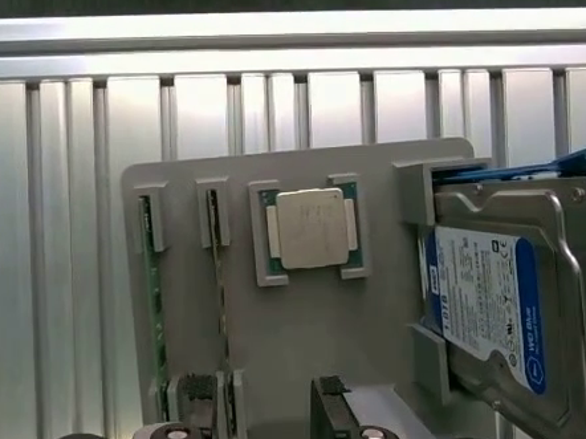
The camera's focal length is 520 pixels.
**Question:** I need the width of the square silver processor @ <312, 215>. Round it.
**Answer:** 4cm

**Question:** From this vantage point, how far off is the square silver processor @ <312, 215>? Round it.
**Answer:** 29cm

